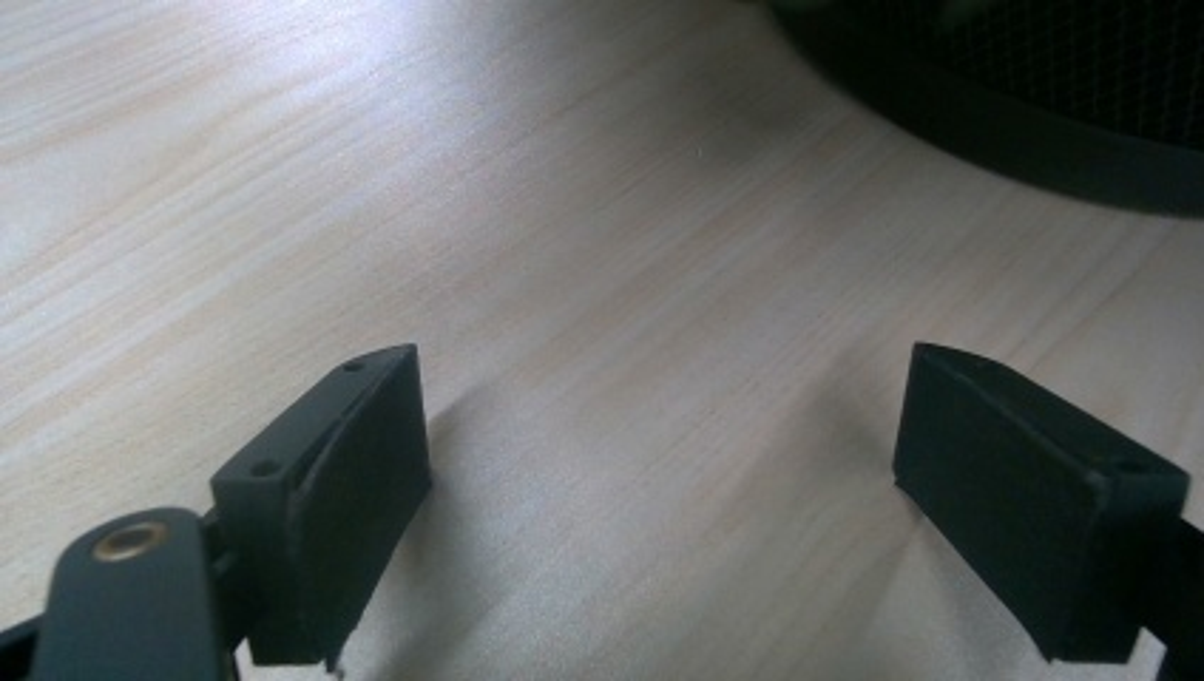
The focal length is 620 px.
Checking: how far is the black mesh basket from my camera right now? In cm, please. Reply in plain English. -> The depth of the black mesh basket is 12.4 cm.
